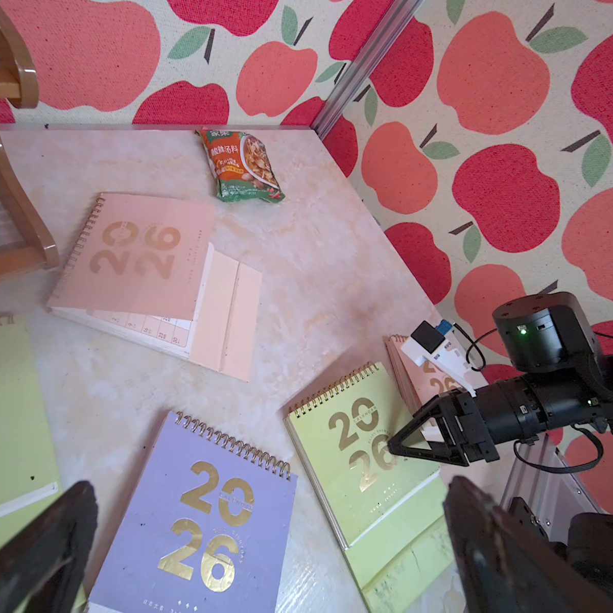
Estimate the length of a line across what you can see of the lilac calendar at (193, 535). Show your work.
Real span ≈ 14.5 cm
Opposite edges: (128, 508), (280, 572)
Span in the image = √((280 - 128)² + (572 - 508)²) = 165 px
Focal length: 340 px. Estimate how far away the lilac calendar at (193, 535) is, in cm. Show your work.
Distance = focal length × real span / span in the image = 340 × 14.5 / 165 = 29.9 cm
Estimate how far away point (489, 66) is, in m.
0.57
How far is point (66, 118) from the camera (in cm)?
44.7
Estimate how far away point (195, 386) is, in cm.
35.9
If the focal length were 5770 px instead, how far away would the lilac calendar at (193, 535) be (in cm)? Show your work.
Distance = focal length × real span / span in the image = 5770 × 14.5 / 165 = 507.1 cm
